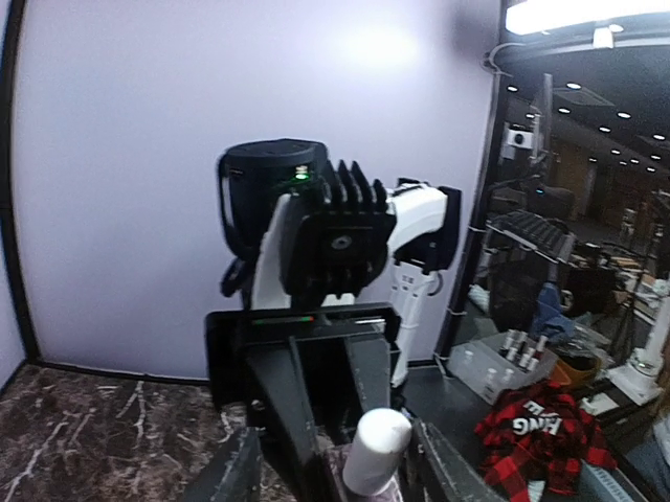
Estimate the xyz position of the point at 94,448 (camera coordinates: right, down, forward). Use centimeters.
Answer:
(-39.2, 33.1, 45.7)

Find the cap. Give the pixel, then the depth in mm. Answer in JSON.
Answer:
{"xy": [375, 450], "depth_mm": 85}

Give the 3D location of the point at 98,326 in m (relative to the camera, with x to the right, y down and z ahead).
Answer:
(-0.501, 0.163, 0.671)

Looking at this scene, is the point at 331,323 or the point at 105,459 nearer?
the point at 331,323

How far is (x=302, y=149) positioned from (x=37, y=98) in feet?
2.188

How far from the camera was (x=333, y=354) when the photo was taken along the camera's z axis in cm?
16.4

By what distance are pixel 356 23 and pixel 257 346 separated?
0.633 metres

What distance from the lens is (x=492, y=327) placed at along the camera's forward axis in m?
1.269

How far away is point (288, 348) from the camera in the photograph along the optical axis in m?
0.152

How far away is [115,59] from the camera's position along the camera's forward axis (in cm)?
51.5

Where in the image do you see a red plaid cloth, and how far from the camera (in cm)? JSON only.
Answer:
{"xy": [544, 429], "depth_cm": 53.8}

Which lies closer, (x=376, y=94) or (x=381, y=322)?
(x=381, y=322)

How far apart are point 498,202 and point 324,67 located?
0.462 metres

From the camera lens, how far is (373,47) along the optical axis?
0.593m

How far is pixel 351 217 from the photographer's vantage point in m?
0.118

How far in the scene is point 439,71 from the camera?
2.055ft

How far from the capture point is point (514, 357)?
2.688 feet

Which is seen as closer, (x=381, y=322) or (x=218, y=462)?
(x=218, y=462)

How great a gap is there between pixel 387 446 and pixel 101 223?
70.2 centimetres
